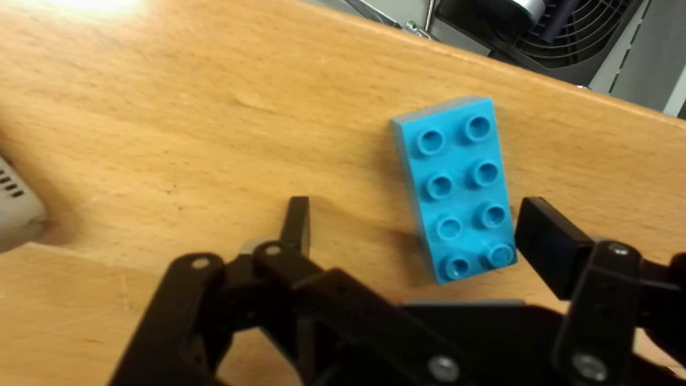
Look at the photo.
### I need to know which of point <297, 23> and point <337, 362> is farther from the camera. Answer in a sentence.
It would be point <297, 23>.

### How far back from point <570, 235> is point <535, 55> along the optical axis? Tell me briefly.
Roughly 166 mm farther from the camera.

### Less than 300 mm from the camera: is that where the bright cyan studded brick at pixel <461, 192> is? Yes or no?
Yes.

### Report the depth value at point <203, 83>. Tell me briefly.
Estimated at 156 mm.

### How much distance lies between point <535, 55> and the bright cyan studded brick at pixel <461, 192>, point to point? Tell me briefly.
roughly 198 mm

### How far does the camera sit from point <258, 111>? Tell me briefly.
Depth: 160 mm.

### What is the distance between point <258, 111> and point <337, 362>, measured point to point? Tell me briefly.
110 mm or so.

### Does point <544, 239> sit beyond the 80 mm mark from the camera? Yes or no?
Yes.

